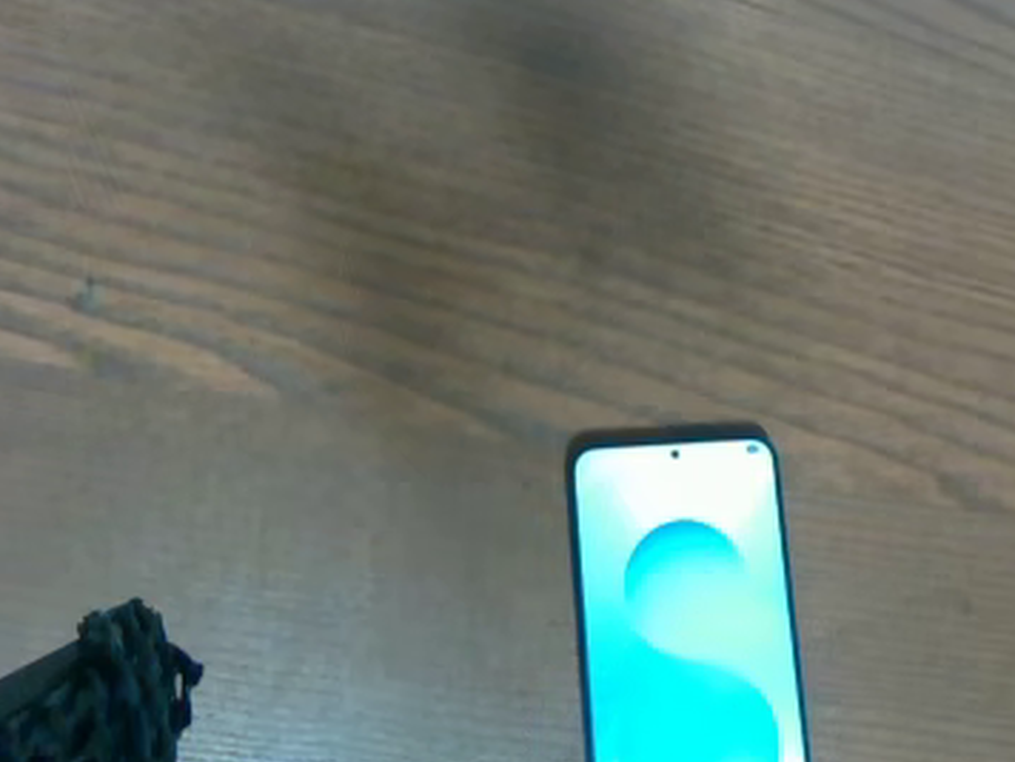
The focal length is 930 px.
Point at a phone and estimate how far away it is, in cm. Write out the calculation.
Pixel: (685, 612)
Edge pixels: (579, 658), (792, 643)
Apparent size = √((792 - 579)² + (658 - 643)²) = 214 px
Real size ≈ 7.4 cm
Depth = focal length · real size / apparent size = 930 · 7.4 / 214 = 32.2 cm
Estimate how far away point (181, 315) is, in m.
0.30
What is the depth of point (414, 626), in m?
0.30
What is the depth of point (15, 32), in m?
0.31
